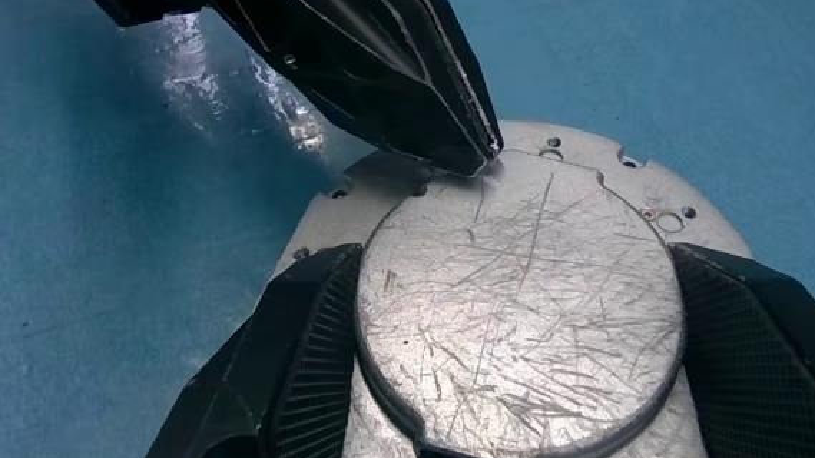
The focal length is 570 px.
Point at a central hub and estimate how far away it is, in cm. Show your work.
Location: (520, 325)
Edge pixels: (367, 381), (667, 257)
Size in the image = sqrt((667 - 367)^2 + (381 - 257)^2) = 325 px
Physical size: about 5.4 cm
Distance from the camera = focal length * physical size / size in the image = 570 * 5.4 / 325 = 9.5 cm
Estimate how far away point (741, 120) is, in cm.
19.2
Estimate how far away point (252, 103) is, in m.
0.186
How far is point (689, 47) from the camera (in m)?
0.209
